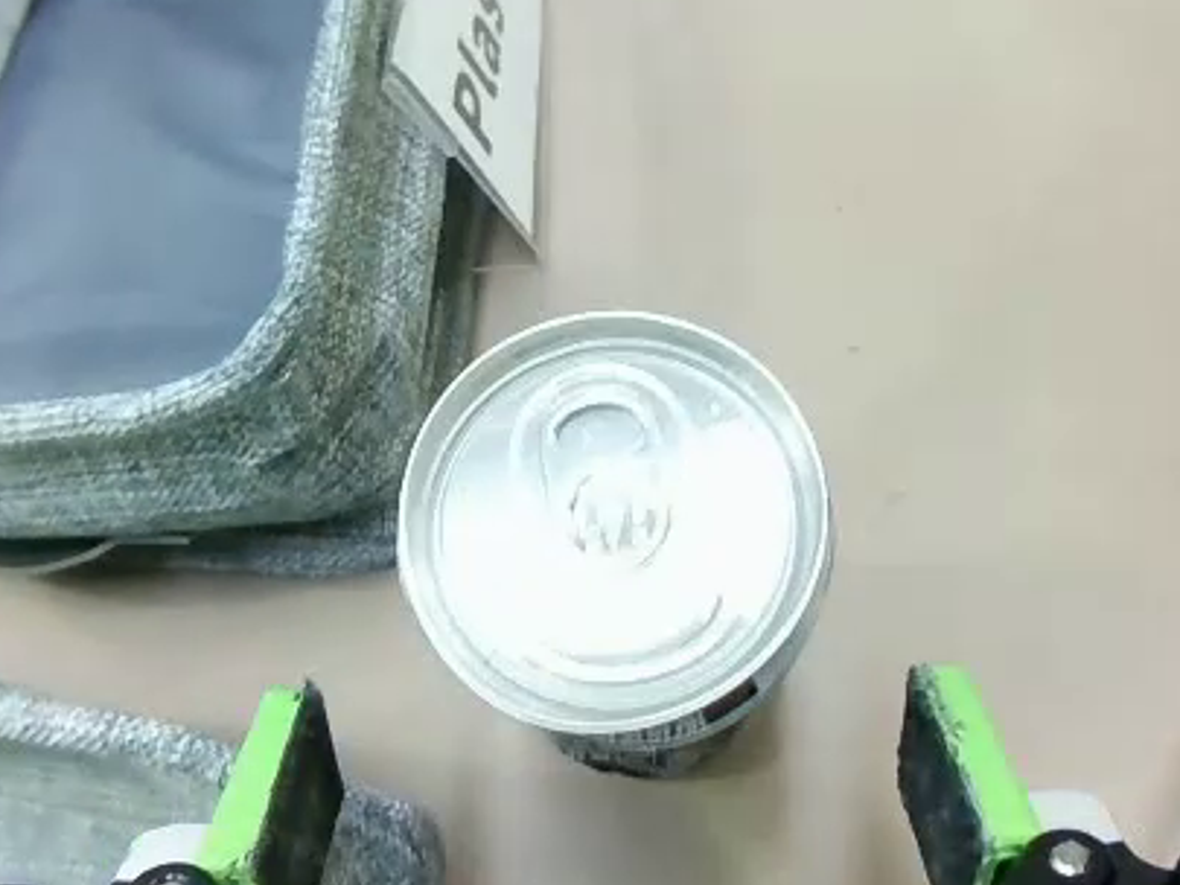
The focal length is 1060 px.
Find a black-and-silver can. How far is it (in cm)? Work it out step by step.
Pixel: (616, 508)
Edges: (435, 406), (799, 648)
Size in pixels = √((799 - 435)² + (648 - 406)²) = 437 px
Real size ≈ 5.5 cm
Depth = focal length · real size / size in pixels = 1060 · 5.5 / 437 = 13.3 cm
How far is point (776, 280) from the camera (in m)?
0.287
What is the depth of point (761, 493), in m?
0.128
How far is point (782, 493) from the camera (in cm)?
12.8
